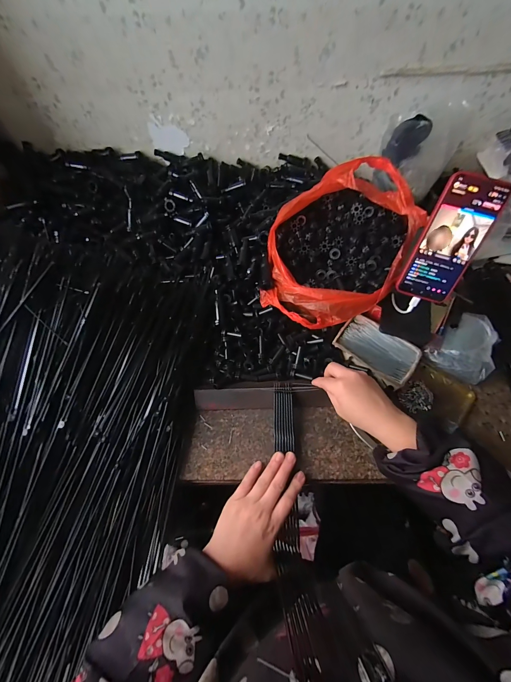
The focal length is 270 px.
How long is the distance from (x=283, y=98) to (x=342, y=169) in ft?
0.817

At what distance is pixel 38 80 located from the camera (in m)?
0.510

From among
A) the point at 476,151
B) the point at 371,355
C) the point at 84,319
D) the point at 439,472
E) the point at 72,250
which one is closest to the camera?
the point at 439,472

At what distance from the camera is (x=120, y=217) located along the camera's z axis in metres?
0.592

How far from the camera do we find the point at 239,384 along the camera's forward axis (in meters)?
0.441

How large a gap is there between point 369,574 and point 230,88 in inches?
32.15

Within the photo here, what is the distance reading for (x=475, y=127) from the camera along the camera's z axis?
0.577 meters

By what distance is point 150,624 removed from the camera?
0.852ft

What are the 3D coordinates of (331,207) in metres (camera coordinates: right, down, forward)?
(0.138, -0.240, 0.484)

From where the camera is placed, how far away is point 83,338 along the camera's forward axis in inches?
15.24

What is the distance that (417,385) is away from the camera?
1.421ft

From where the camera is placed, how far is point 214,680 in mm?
224

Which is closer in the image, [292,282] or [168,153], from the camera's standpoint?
[292,282]

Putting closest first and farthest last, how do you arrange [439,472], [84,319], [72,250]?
[439,472]
[84,319]
[72,250]

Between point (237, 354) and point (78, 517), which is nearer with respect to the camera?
point (78, 517)

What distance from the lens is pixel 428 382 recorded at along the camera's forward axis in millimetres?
457

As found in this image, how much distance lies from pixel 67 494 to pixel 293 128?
2.505 ft

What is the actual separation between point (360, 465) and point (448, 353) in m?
0.228

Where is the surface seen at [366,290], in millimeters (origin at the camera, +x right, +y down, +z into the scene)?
(184, -85, 445)

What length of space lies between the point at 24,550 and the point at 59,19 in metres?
0.789

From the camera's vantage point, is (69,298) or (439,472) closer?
(439,472)

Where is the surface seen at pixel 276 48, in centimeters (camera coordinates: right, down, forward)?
(3.7, -51.4, 47.1)

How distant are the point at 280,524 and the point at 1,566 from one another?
32.0 centimetres
